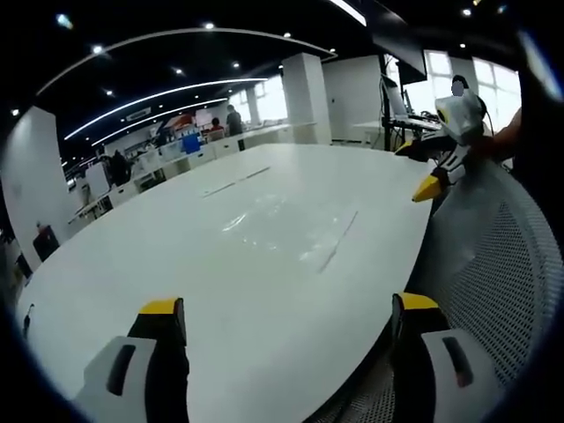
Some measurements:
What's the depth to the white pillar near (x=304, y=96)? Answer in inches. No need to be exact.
145 in
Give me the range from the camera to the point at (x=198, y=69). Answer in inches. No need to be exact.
125 in
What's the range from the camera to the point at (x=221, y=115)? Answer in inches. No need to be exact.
203 in
